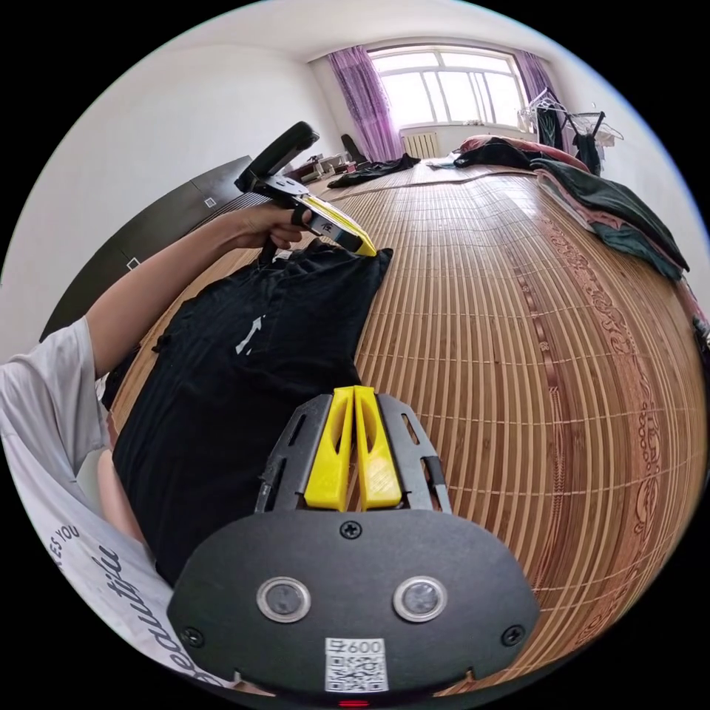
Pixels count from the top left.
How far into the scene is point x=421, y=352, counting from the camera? 0.231 m
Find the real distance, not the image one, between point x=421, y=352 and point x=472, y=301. 0.108 m
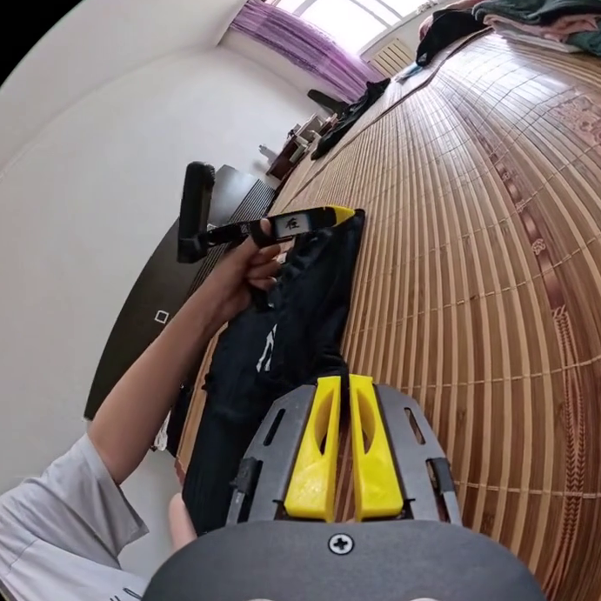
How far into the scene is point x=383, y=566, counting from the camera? 0.026 m
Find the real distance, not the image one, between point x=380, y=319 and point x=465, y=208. 0.144 m
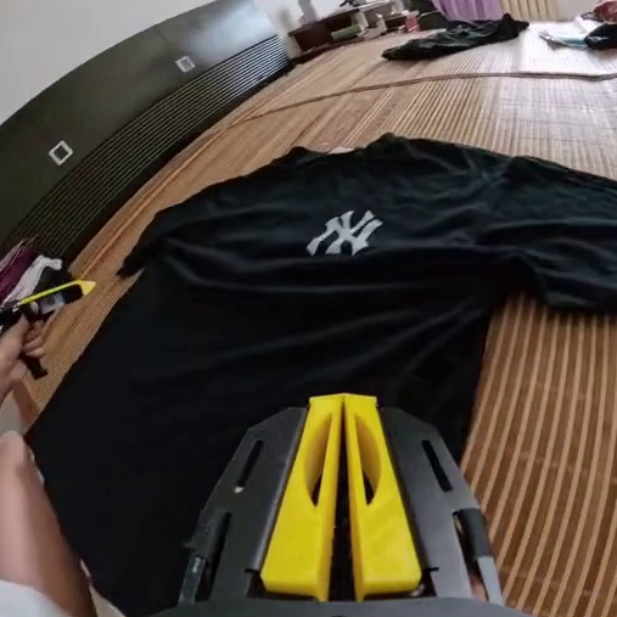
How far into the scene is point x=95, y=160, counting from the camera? 1.340 m
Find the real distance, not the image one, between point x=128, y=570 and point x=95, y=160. 1.619 m
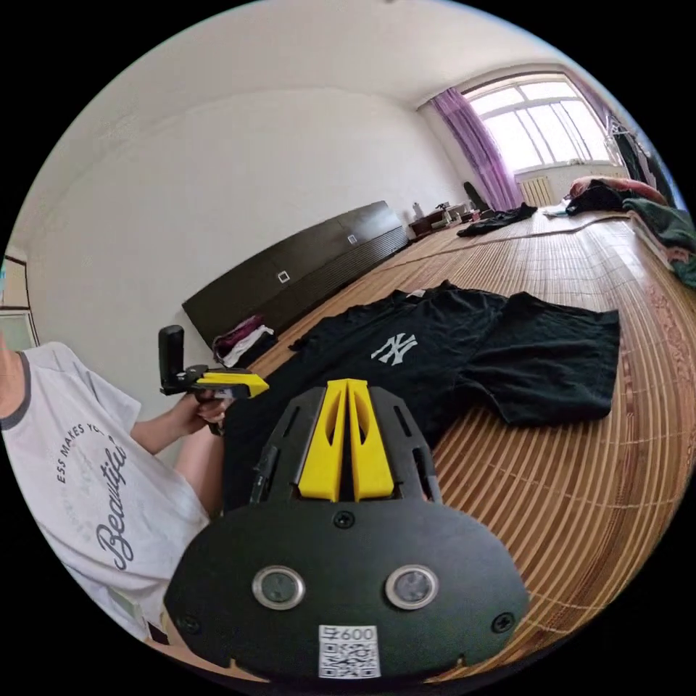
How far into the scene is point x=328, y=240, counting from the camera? 1.747 m
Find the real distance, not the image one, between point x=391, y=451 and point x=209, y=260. 1.883 m
